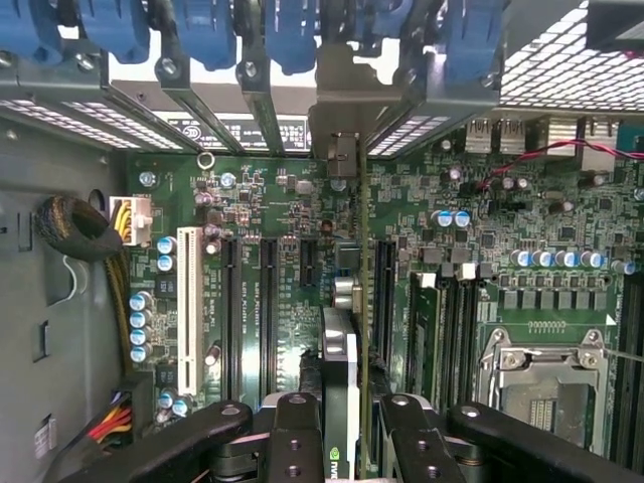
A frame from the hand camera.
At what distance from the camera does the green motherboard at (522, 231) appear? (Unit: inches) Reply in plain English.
From the lens, the green motherboard at (522, 231) is about 8.6 inches away.
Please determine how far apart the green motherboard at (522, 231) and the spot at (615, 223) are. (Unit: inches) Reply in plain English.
The segment joining the green motherboard at (522, 231) and the spot at (615, 223) has a length of 2.1 inches.
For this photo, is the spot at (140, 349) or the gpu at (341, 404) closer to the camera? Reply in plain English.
Between the spot at (140, 349) and the gpu at (341, 404), the lens is nearest to the gpu at (341, 404).
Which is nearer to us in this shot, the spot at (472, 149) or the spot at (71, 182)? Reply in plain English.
Of the spot at (472, 149) and the spot at (71, 182), nearest the camera position is the spot at (71, 182).
